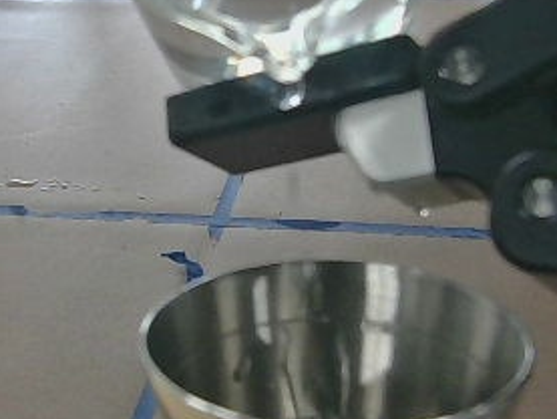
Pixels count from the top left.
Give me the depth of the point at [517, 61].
11 cm
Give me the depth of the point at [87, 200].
62 cm
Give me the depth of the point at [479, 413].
20 cm
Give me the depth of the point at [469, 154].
12 cm
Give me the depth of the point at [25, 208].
61 cm
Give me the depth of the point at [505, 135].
12 cm
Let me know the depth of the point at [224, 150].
14 cm
